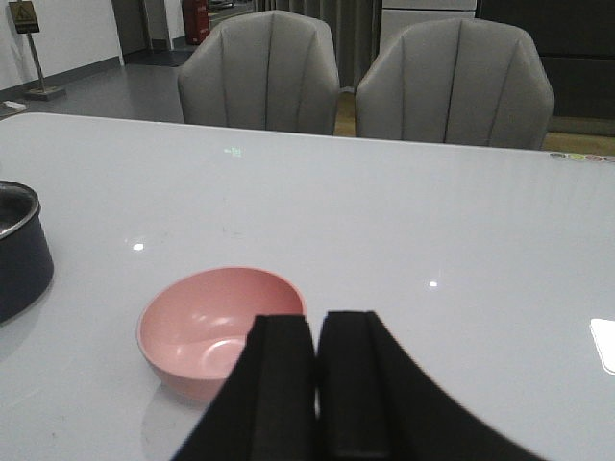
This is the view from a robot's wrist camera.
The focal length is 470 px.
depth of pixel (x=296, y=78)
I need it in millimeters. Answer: 1332 millimeters
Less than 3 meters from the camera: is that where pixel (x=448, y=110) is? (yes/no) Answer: Yes
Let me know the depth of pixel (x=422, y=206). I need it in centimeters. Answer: 66.1 centimeters
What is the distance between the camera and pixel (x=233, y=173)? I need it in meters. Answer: 0.769 meters
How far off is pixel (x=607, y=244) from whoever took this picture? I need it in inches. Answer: 22.5 inches
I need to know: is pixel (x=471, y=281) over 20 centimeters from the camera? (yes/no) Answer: Yes
